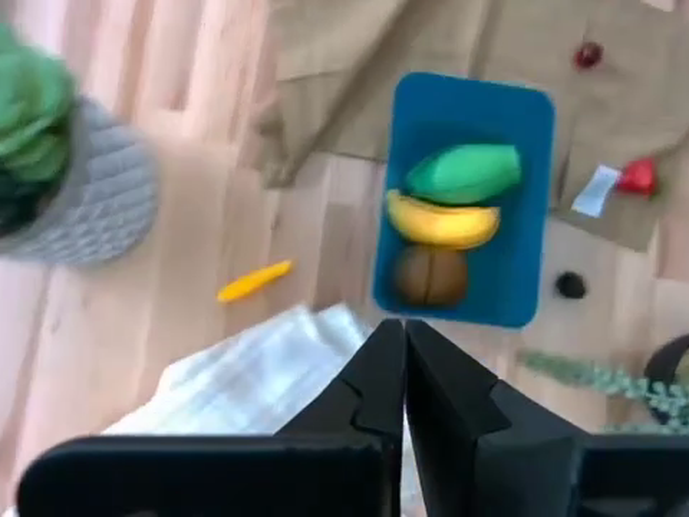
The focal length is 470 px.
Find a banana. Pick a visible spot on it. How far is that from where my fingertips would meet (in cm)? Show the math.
Where the fingertips would meet: pixel (410, 344), depth ≈ 11.0 cm
Banana: pixel (461, 227), depth ≈ 37.9 cm
Forward = object depth − fingertip depth = 37.9 − 11.0 = 26.9 cm
Right of the fingertips ≈ 6.6 cm
Down from the fingertips ≈ -4.8 cm
Straight-line distance = √(forward² + right² + down²) = √(26.9² + 6.6² + (-4.8)²) = 28.1 cm
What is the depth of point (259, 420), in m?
0.36
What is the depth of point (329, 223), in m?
0.41
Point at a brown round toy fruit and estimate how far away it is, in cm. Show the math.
Pixel: (429, 275)
Edge pixels: (395, 275), (467, 275)
Span in the image = 467 − 395 = 72 px
Actual span ≈ 5.7 cm
Distance = focal length × actual span / span in the image = 470 × 5.7 / 72 = 37.2 cm
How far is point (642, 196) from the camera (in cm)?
42.3
